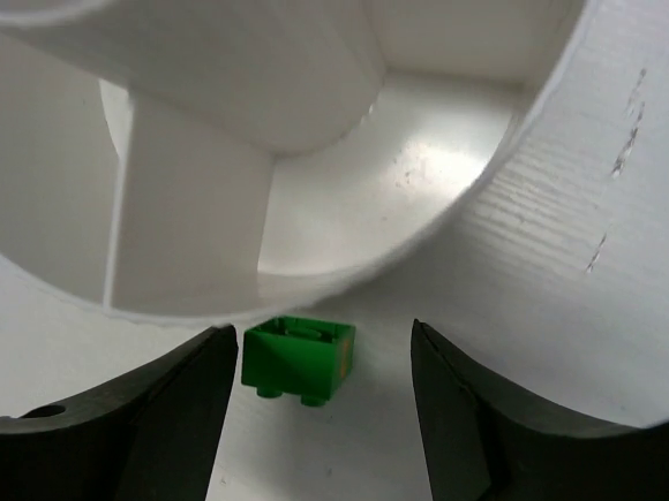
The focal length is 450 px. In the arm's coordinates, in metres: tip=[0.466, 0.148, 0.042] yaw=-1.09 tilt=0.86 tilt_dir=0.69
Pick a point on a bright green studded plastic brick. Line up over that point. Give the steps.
Bright green studded plastic brick: pixel (297, 356)
Where the gripper would land: (324, 332)
Offset right in the picture ≈ -0.007 m
Offset up in the picture ≈ -0.007 m
Picture right, in the arm's axes = (cos(yaw), sin(yaw)) = (cos(-1.09), sin(-1.09)) = (0.462, -0.887)
Picture up, in the arm's axes = (-sin(yaw), cos(yaw)) = (0.887, 0.462)
Move = offset right × picture right + offset up × picture up = -0.007 × (0.462, -0.887) + (-0.007) × (0.887, 0.462) = (-0.009, 0.003) m
Target = tip + move = (0.466, 0.148) + (-0.009, 0.003) = (0.457, 0.151) m
Length of the move = √((-0.009)² + 0.003²) = 0.009 m
Lined up already (within 0.02 m)? 0.009 < 0.02, so yes
